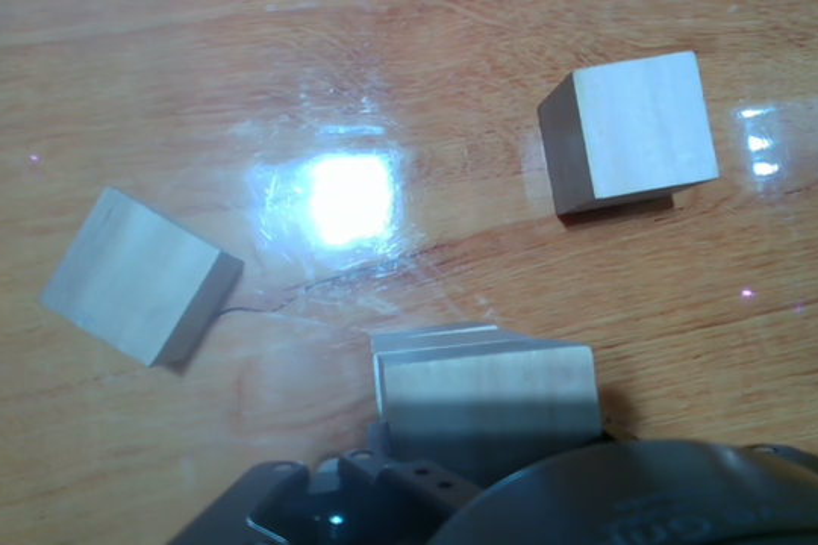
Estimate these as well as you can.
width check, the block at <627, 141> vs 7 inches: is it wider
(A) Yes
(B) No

B

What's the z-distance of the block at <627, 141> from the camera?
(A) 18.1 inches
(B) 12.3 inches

B

